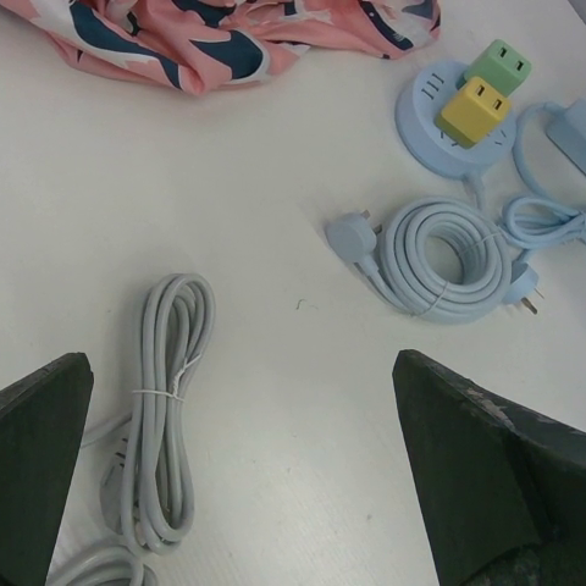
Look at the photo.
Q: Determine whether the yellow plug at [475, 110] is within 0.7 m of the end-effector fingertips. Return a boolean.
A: True
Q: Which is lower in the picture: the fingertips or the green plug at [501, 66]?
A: The fingertips.
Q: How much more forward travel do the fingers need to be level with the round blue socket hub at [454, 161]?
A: 0.299 m.
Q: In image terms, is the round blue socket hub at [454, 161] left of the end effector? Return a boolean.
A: False
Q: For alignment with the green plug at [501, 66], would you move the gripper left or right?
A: Right.
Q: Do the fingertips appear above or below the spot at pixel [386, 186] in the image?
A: Below.
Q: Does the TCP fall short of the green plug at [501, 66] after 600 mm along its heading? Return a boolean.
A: False
